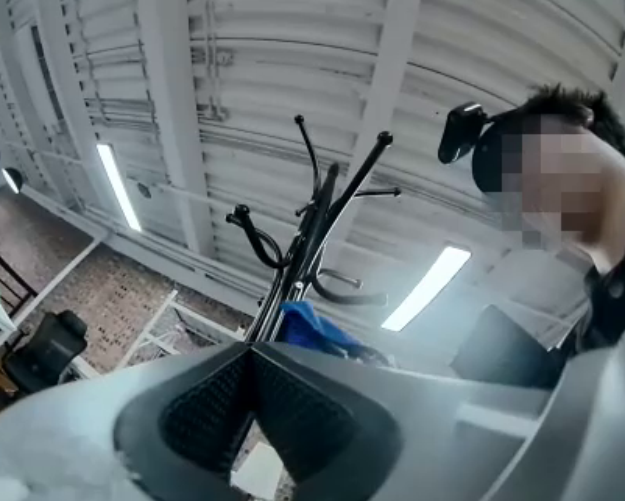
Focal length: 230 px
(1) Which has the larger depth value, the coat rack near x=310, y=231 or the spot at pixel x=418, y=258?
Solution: the spot at pixel x=418, y=258
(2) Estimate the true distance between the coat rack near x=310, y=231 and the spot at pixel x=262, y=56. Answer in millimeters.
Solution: 1729 millimeters
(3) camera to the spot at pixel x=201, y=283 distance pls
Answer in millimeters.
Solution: 3121 millimeters
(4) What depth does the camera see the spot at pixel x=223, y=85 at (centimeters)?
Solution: 156.8 centimeters
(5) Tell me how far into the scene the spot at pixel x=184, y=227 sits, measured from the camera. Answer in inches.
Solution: 98.8 inches
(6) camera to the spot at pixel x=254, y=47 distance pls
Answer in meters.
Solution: 1.330 meters
